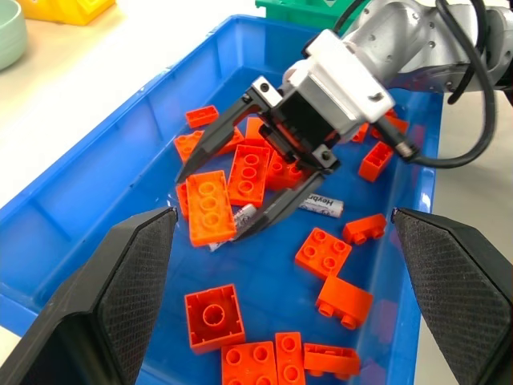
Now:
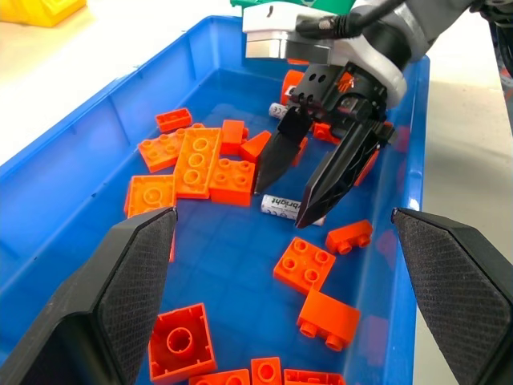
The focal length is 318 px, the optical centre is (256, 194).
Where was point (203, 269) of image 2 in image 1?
[232, 255]
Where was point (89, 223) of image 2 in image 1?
[128, 211]
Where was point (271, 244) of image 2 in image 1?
[292, 233]
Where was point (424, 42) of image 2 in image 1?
moved
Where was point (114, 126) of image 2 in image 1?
[150, 123]
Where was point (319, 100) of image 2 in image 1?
moved
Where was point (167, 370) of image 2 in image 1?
[204, 340]
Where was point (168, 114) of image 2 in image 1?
[197, 111]
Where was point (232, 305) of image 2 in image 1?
[257, 287]
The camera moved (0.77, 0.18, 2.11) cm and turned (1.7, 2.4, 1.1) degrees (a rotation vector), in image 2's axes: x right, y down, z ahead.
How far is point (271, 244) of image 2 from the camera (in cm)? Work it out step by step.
Same point in image 1: (292, 233)
Lens distortion: small
Without the rotation = (292, 233) rotated by (-1.7, -2.4, -1.1) degrees = (280, 242)
Disparity in x = 280 - 271 = 9 px, too small to triangulate
Depth ≈ 21.6 cm
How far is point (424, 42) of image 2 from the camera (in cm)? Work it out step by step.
Same point in image 1: it moved, so can't triangulate
Depth ≈ 20.0 cm
